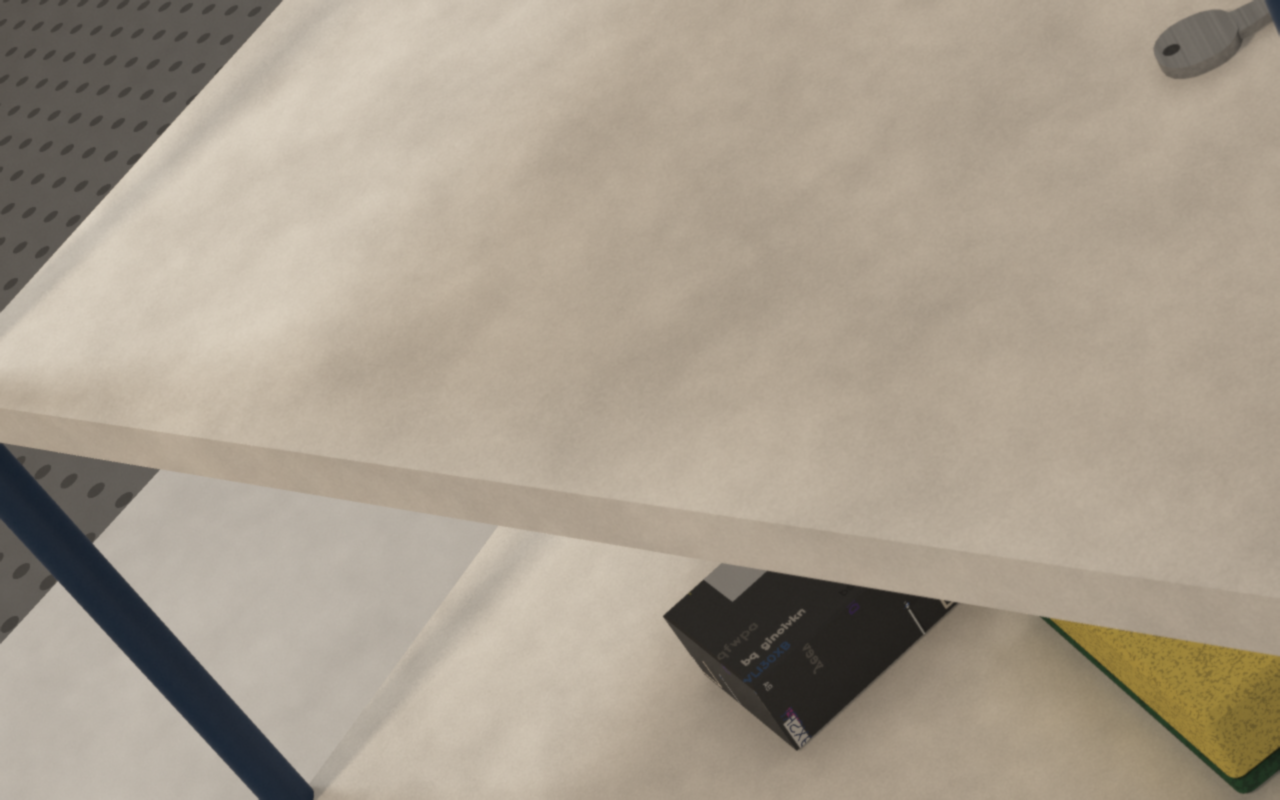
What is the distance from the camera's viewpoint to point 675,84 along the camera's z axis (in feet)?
2.081

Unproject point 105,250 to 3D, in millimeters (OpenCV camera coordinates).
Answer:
(-157, -44, 727)

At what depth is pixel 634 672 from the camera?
79.0cm

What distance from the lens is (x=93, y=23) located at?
3.379 metres

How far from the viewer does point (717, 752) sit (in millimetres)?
746

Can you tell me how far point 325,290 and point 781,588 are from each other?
0.176 meters

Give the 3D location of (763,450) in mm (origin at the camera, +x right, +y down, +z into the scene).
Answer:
(25, 10, 508)

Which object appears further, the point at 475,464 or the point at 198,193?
the point at 198,193

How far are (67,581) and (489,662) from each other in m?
0.150

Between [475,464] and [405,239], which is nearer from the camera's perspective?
[475,464]

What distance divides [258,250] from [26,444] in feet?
0.292

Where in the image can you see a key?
(1207,39)

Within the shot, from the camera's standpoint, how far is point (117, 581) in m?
0.760

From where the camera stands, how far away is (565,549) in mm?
854

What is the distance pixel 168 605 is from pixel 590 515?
48.5cm

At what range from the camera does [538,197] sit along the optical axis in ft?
2.057

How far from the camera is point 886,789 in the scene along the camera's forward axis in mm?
701

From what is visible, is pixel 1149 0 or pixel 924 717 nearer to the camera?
pixel 1149 0
